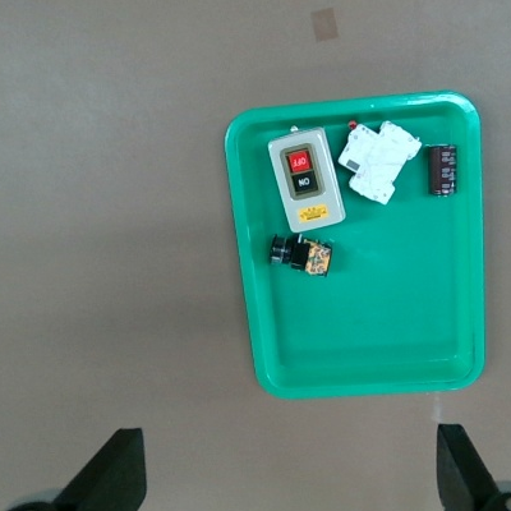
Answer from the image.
distance camera to the tray near [392, 325]:
583 millimeters.
the tray near [392, 325] width across:
262 millimeters.
